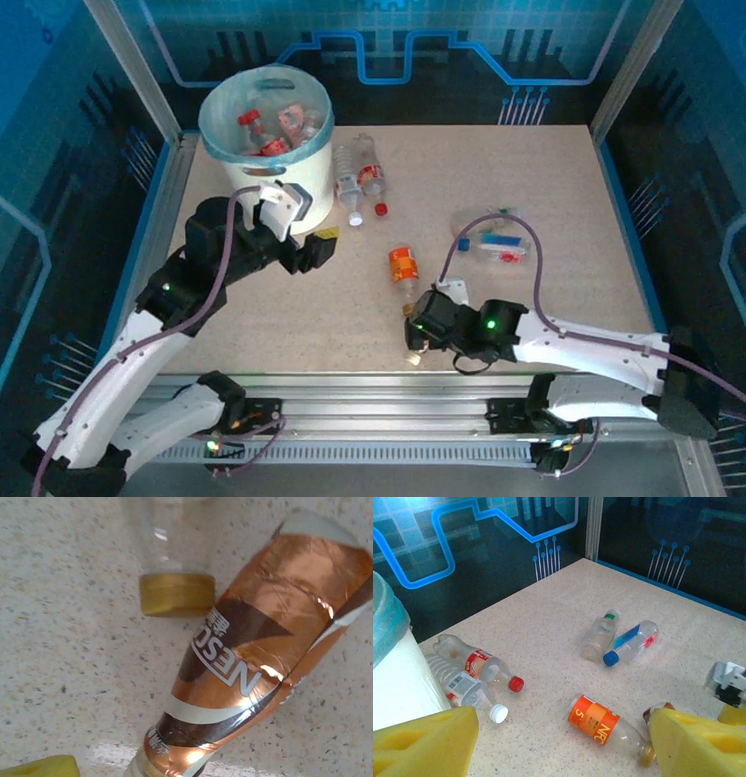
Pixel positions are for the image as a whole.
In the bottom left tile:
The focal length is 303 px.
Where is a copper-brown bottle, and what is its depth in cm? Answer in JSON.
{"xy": [260, 648], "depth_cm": 12.0}
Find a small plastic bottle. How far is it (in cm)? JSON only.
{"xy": [236, 680], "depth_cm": 12.4}
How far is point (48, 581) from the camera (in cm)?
20.1
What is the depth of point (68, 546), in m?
0.20
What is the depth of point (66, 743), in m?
0.20
